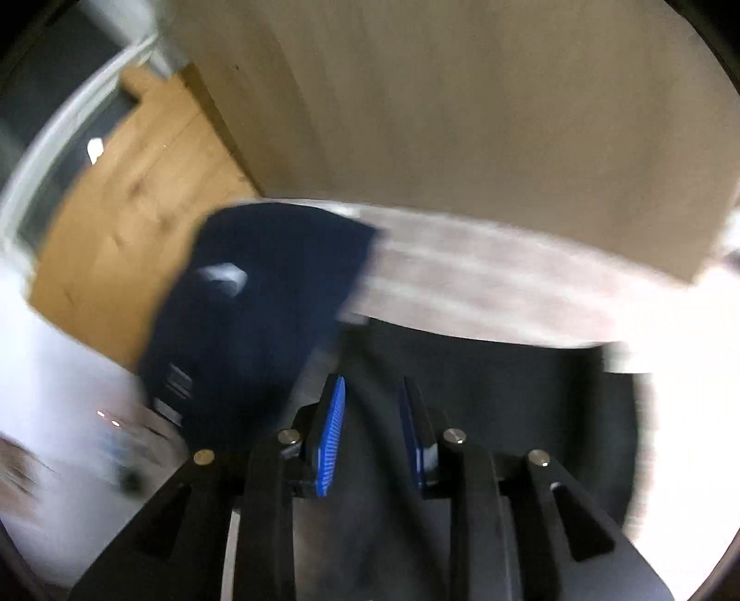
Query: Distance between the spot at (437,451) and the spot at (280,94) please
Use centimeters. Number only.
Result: 34.2
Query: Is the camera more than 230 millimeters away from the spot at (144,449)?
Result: yes
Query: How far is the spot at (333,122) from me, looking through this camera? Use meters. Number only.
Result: 0.244
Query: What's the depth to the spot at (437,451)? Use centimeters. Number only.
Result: 7.7
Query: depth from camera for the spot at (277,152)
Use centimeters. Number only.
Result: 31.7
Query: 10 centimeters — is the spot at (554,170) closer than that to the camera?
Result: no
